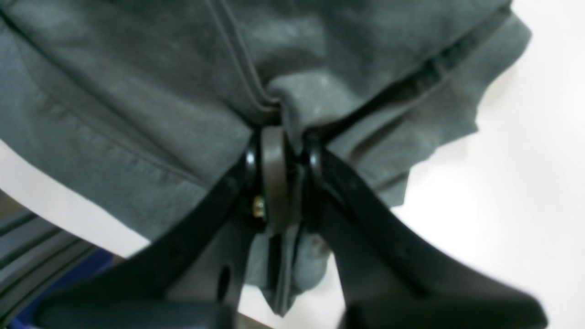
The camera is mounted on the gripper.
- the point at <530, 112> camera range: 11 cm
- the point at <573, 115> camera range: 11 cm
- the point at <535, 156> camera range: 12 cm
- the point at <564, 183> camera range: 12 cm
